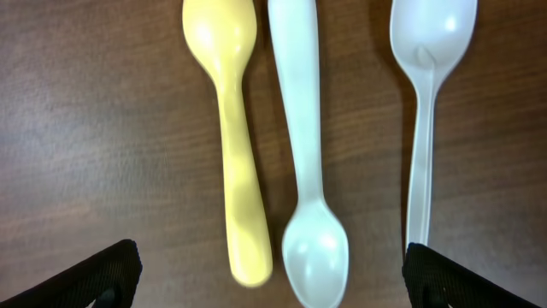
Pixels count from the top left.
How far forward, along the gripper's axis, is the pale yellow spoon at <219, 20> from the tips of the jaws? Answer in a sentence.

Measured along the approach axis, the fingertips are short of the pale yellow spoon at <219, 20> by 2.5 inches.

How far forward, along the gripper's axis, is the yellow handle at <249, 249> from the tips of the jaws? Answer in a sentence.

Measured along the approach axis, the fingertips are short of the yellow handle at <249, 249> by 1.4 inches.

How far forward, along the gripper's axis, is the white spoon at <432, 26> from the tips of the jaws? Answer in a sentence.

Measured along the approach axis, the fingertips are short of the white spoon at <432, 26> by 2.5 inches.

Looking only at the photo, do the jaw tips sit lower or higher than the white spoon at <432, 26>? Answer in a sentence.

In the photo, the jaw tips appear lower than the white spoon at <432, 26>.

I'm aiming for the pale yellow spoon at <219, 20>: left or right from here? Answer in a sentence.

The lateral correction needed for the pale yellow spoon at <219, 20> is to the left.

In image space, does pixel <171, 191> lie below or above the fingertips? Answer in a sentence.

Pixel <171, 191> appears above the fingertips in the picture.

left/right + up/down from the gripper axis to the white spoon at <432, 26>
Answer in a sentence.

The gripper should go 2.8 inches to the right and 2.8 inches up.

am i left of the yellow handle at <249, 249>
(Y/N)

N

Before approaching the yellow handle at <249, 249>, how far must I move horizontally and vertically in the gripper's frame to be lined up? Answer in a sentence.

Move the gripper 0.4 inches to the left and 1.2 inches down.

